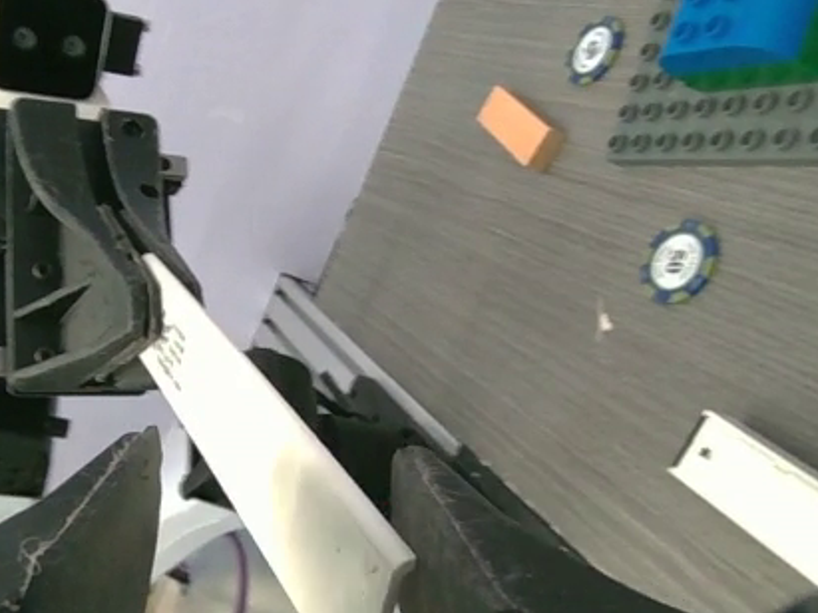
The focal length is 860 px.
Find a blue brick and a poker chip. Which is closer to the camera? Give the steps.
Blue brick: pixel (745, 12), depth: about 33.6 cm
Poker chip: pixel (679, 267), depth: about 39.1 cm
Compare the depths: 33.6 < 39.1
Answer: blue brick
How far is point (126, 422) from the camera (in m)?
0.794
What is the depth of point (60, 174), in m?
0.280
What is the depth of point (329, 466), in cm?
14.4
